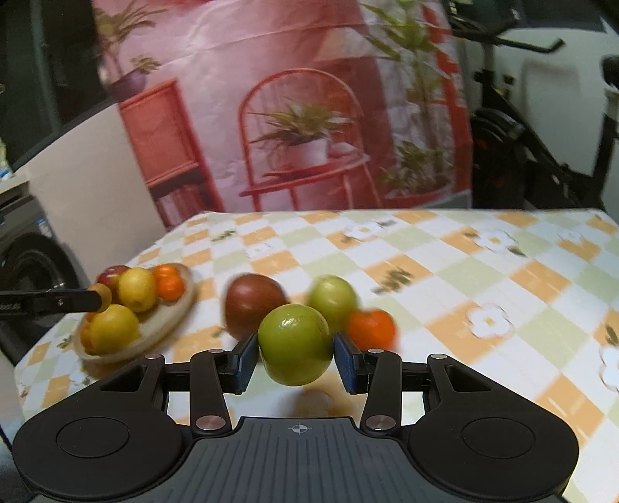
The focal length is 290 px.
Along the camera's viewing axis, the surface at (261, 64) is 704 mm out.
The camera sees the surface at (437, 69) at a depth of 799 mm.
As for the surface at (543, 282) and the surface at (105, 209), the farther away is the surface at (105, 209).
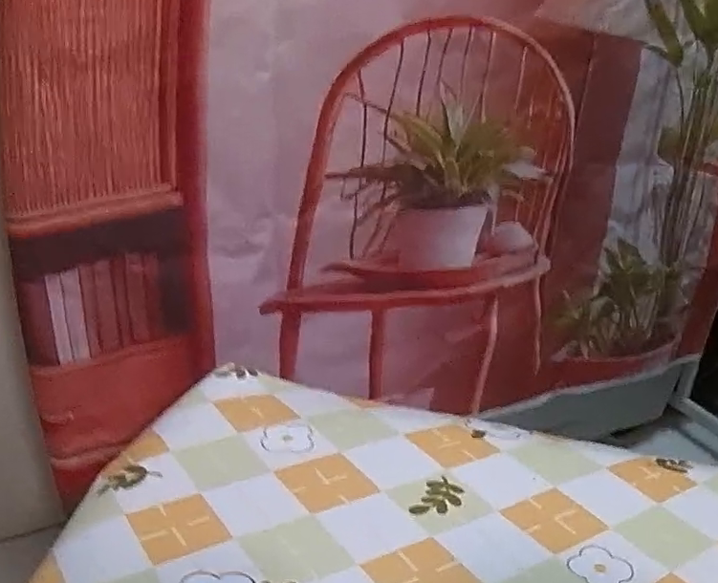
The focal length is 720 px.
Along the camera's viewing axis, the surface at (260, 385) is 600 mm out.
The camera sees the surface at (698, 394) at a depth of 1431 mm.
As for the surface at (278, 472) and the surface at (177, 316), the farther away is the surface at (177, 316).
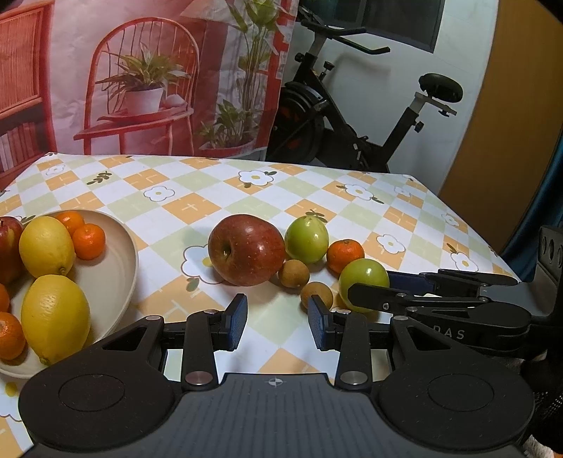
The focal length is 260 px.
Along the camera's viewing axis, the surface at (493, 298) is 143 mm out.
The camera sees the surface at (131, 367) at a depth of 58 mm.
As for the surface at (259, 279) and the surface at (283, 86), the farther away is the surface at (283, 86).
